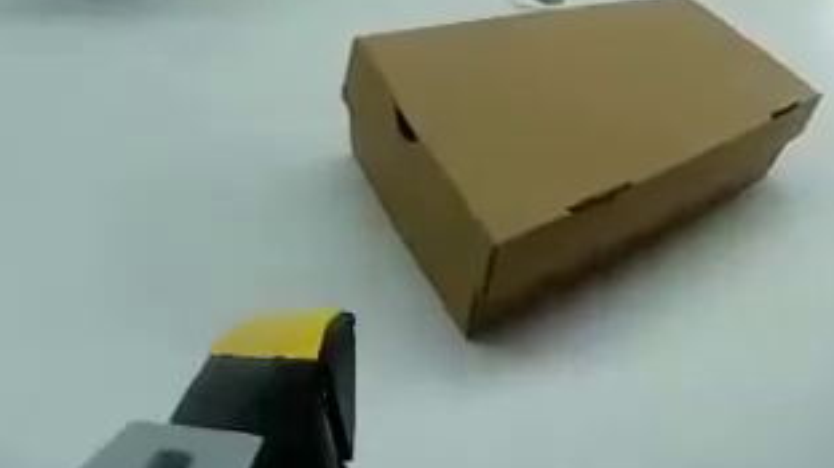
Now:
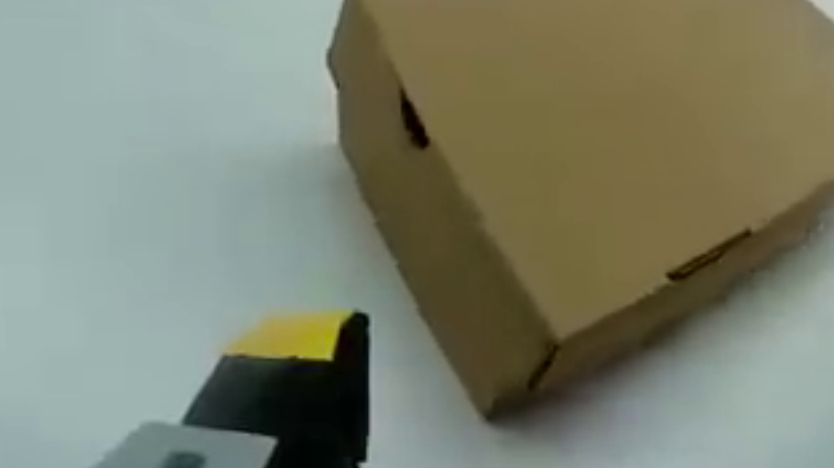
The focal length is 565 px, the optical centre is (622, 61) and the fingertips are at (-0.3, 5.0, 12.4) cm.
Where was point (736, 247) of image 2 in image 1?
[624, 196]
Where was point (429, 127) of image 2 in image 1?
[415, 127]
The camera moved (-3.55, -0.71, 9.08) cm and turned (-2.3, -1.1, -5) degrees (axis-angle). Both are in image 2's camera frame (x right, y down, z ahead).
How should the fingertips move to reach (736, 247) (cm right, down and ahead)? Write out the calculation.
In image 1: (624, 196)
Lens distortion: small
Corrected for the turn = (624, 196) rotated by (2.3, 1.1, 5) degrees = (624, 172)
Shift in x = 624 - 736 = -112 px
Pixels from centre = 624 - 622 = 2 px
Depth = (focal length * move right - pixels from centre * move ahead) / shift = (565 * (-3.55) - 2 * 9.08) / (-112) = (-2005.75 - 18.16) / (-112) = -2023.91 / (-112) = 18.1 cm
Right of the camera ≈ 3.8 cm
Down from the camera ≈ 6.3 cm
Offset = (right, down, depth) - fingertips = (3.8, 6.3, 18.1) - (-0.3, 5.0, 12.4) = (4.1, 1.3, 5.7) cm
Is that point where the fingertips would close? no
